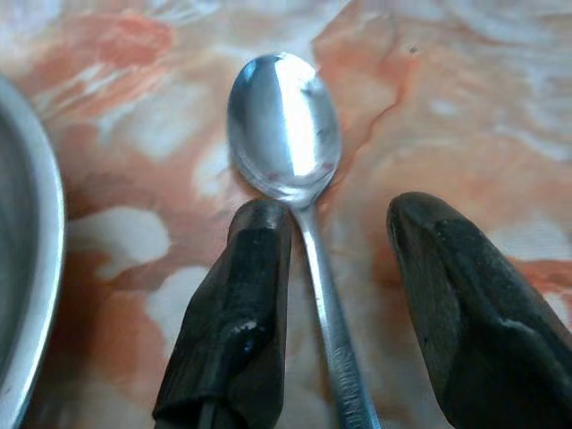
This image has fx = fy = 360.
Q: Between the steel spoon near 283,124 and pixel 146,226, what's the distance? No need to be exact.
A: 0.06 metres
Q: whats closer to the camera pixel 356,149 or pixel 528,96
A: Pixel 356,149
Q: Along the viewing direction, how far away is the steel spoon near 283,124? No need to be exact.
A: 0.12 metres
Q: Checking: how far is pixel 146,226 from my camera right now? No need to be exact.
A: 0.11 metres
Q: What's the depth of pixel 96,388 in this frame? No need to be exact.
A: 0.09 metres
